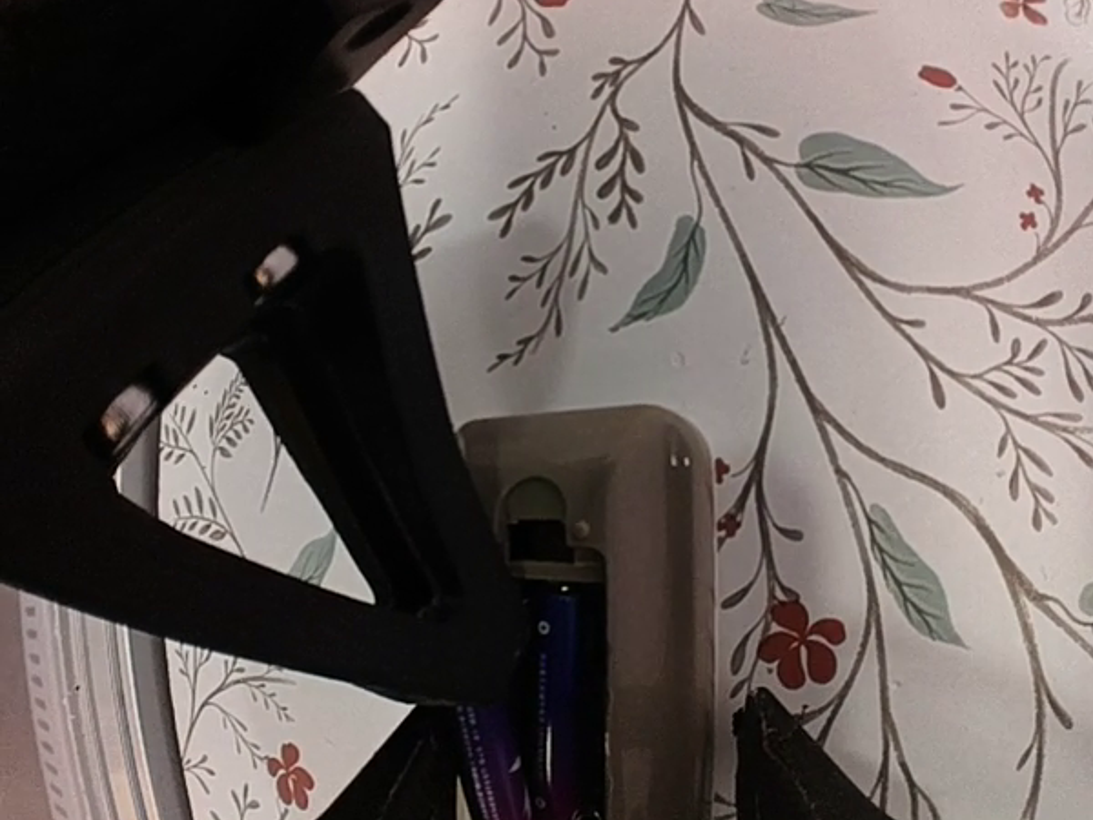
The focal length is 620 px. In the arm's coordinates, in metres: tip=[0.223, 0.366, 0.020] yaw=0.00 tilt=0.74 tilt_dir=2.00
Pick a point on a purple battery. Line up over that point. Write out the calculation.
Purple battery: pixel (496, 784)
Spot straight below the gripper: (593, 720)
Error right in the image ≈ -0.011 m
Error up in the image ≈ -0.008 m
Image right, in the arm's axes = (cos(yaw), sin(yaw)) = (cos(0.00), sin(0.00)) = (1.000, 0.000)
Image up, in the arm's axes = (-sin(yaw), cos(yaw)) = (0.000, 1.000)
Move = error right × image right + error up × image up = -0.011 × (1.000, 0.000) + (-0.008) × (0.000, 1.000) = (-0.011, -0.008) m
Goal = tip + move = (0.223, 0.366) + (-0.011, -0.008) = (0.212, 0.358) m
Length of the move = √((-0.011)² + (-0.008)²) = 0.014 m
Lined up before the move (within 0.02 m)? 0.014 < 0.02, so yes
